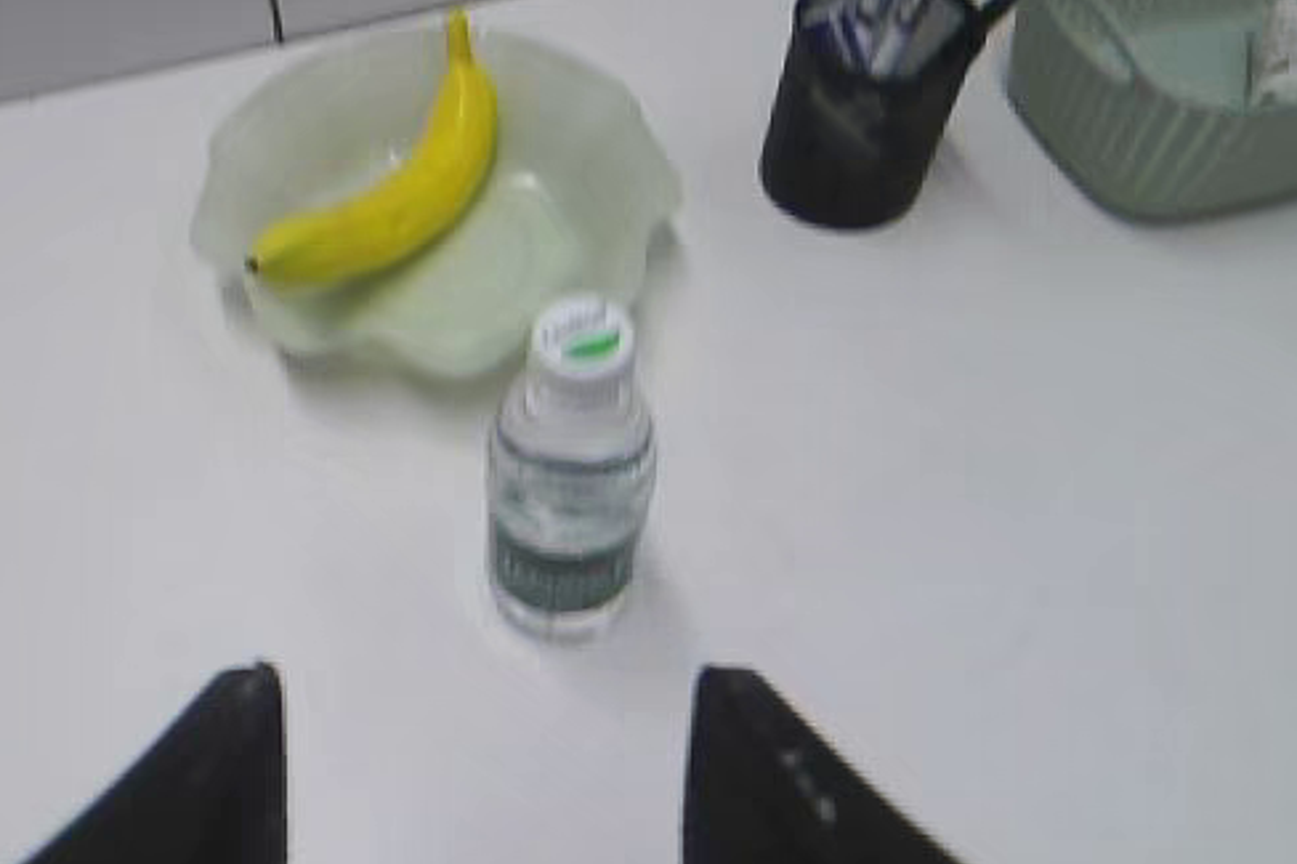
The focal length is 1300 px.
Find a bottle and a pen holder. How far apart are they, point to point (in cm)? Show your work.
Bottle: at (570, 437), depth ≈ 40.5 cm
Pen holder: at (854, 139), depth ≈ 58.4 cm
Difference in the image plane ≈ 19.1 cm
Depth difference = 58.4 - 40.5 = 17.9 cm
Total distance = √(difference in the image plane² + depth difference²) = √(19.1² + 17.9²) = 26.2 cm
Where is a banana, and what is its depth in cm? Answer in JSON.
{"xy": [357, 237], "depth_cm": 57.6}
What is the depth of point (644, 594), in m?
0.53
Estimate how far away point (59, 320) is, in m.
0.62
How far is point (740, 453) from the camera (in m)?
0.56
